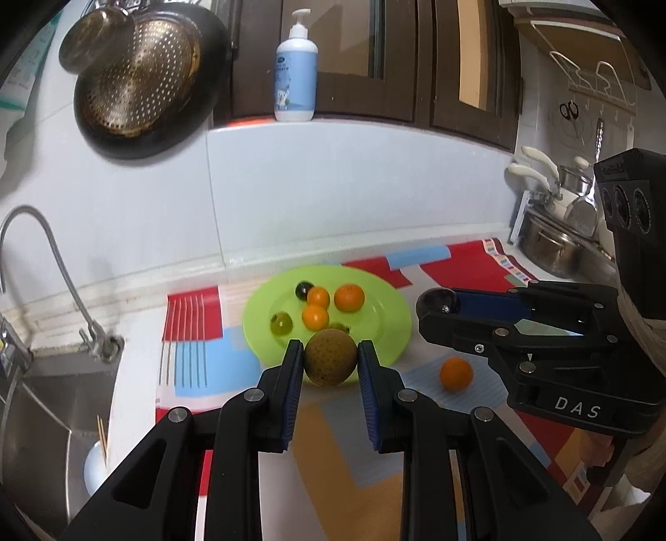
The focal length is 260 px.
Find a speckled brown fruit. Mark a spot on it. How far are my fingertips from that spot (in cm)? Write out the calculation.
Where the fingertips would meet: pixel (329, 348), depth ≈ 13.1 cm
Speckled brown fruit: pixel (329, 361), depth ≈ 10.8 cm
Forward = object depth − fingertip depth = 10.8 − 13.1 = -2.3 cm
Right of the fingertips ≈ 0.0 cm
Down from the fingertips ≈ 0.0 cm
Distance = √(forward² + right² + down²) = √((-2.3)² + 0.0² + 0.0²) = 2.3 cm
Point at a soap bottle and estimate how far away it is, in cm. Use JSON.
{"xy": [294, 89], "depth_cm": 27.4}
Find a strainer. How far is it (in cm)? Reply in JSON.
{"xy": [177, 98], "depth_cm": 19.3}
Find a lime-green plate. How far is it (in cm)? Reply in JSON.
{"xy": [382, 322], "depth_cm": 33.4}
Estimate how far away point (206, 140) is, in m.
0.270
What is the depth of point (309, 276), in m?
0.403
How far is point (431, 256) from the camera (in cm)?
48.5
